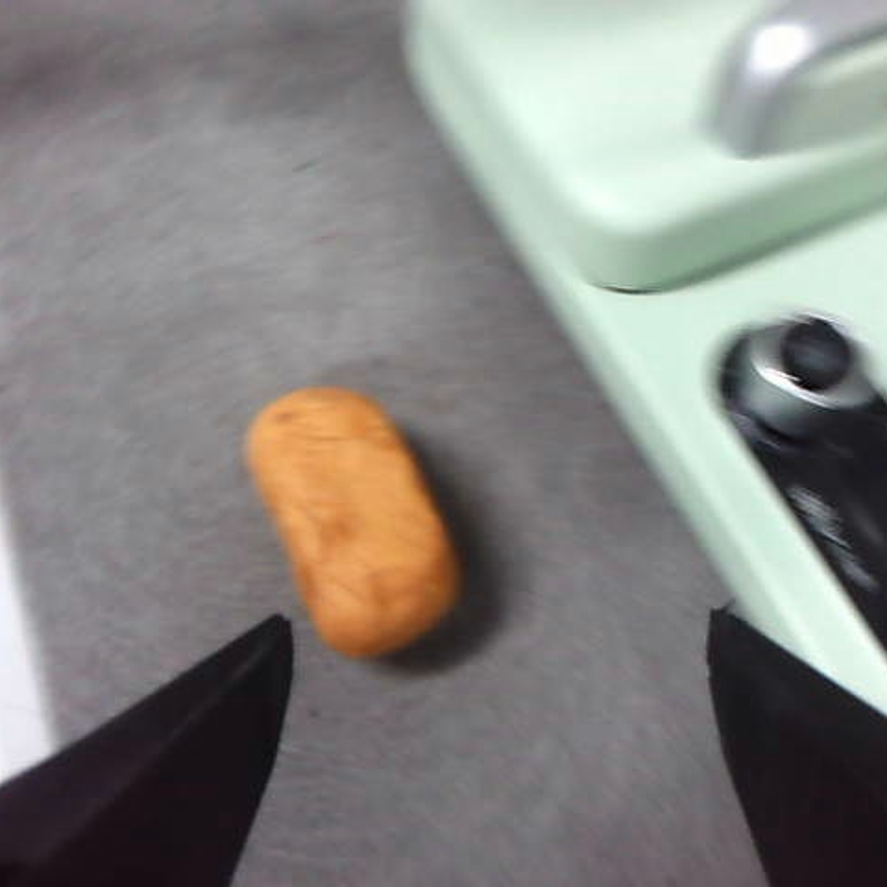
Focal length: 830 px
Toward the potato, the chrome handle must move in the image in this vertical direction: down.
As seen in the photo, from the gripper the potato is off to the left.
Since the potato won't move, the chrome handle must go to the left in the image to meet it.
